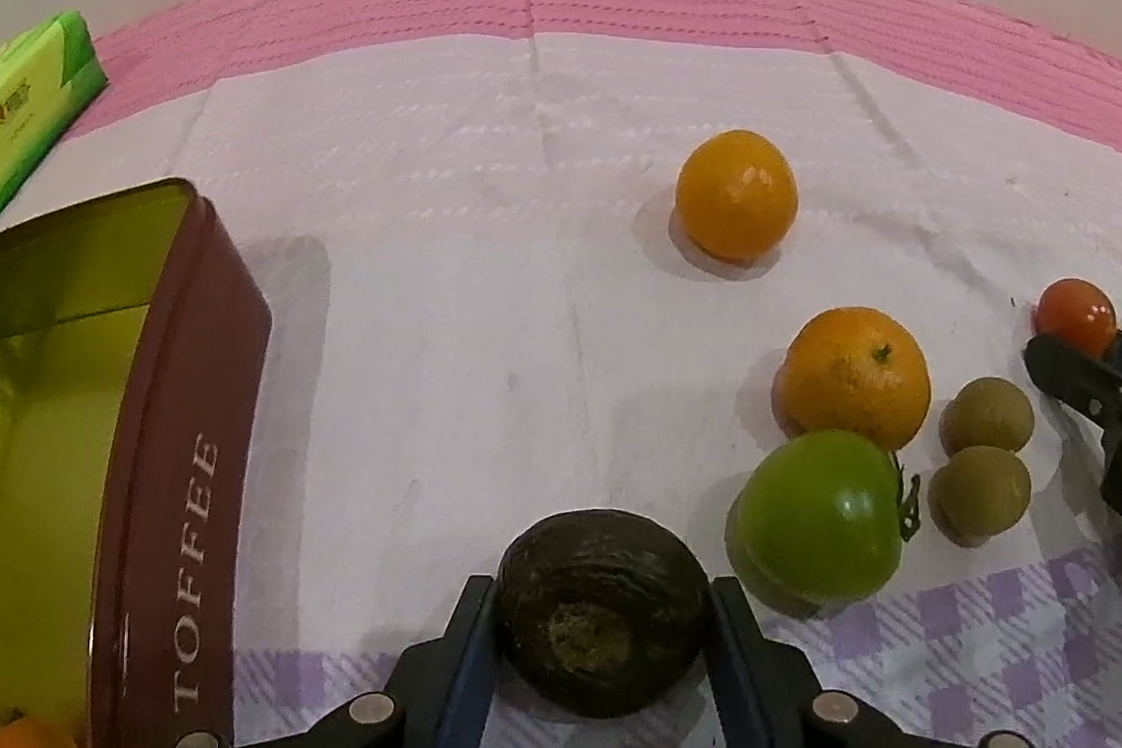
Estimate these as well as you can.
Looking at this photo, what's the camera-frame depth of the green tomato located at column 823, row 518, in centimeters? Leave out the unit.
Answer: 11.0
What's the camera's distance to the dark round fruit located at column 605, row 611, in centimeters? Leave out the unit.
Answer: 10.5
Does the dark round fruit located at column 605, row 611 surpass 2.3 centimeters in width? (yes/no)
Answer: Yes
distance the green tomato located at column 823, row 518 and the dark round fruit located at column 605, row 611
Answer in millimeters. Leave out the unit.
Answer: 45
